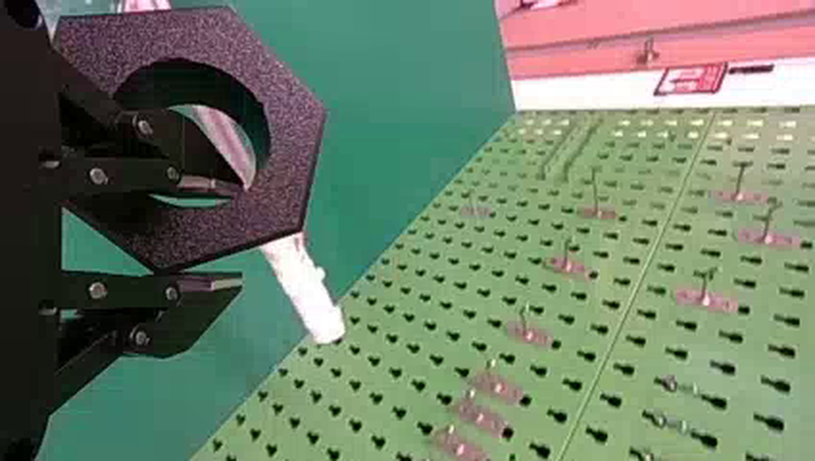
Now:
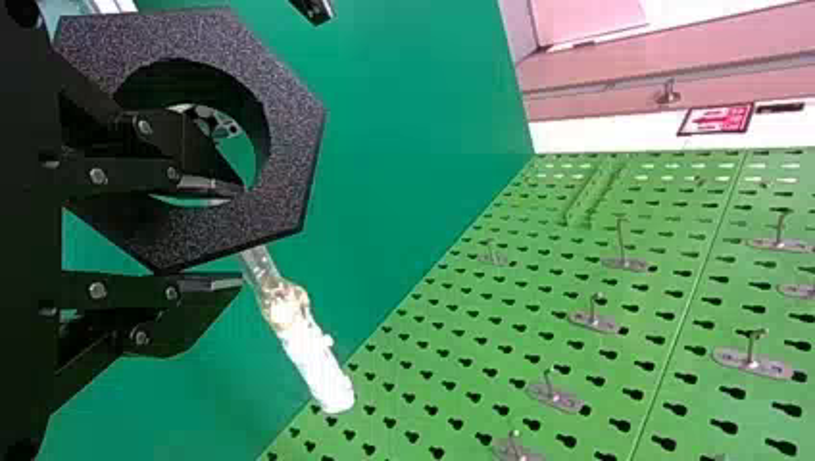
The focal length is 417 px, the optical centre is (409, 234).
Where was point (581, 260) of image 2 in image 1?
[557, 211]
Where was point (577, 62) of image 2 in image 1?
[560, 20]
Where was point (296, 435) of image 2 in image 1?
[285, 374]
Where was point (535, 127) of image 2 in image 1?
[517, 85]
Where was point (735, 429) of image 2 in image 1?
[685, 356]
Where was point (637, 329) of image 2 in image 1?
[605, 273]
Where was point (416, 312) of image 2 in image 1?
[399, 261]
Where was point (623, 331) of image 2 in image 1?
[593, 275]
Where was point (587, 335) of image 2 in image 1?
[560, 279]
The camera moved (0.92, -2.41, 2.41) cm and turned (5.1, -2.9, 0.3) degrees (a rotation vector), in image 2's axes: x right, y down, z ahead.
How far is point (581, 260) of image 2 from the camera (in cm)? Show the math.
Match in image 1: (557, 211)
Lens distortion: small
With the camera's turn undone = (557, 211) rotated by (-5.1, 2.9, -0.3) degrees = (581, 247)
Shift in y = 247 - 260 = -13 px
Pixels from centre = 247 - 234 = 13 px
Depth = (focal length * move down - pixels from centre * move ahead) / shift = (417 * (-2.41) - 13 * 2.41) / (-13) = (-1004.97 - 31.33) / (-13) = -1036.3 / (-13) = 79.7 cm
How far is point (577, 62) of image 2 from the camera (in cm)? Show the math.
Match in image 1: (560, 20)
Lens distortion: small
With the camera's turn undone = (560, 20) rotated by (-5.1, 2.9, -0.3) degrees = (577, 61)
Shift in y = 61 - 62 = -1 px, too small to triangulate
Depth ~ 208.7 cm
